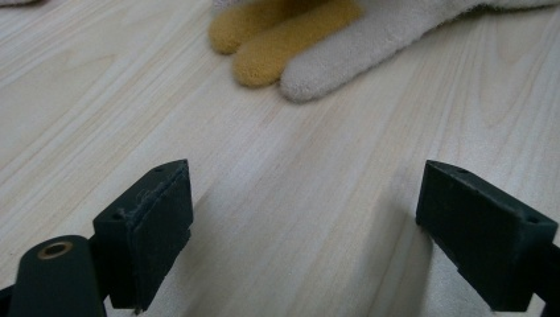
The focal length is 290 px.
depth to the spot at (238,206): 105 mm
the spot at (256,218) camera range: 103 mm
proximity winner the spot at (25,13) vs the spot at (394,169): the spot at (394,169)
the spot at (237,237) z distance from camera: 100 mm
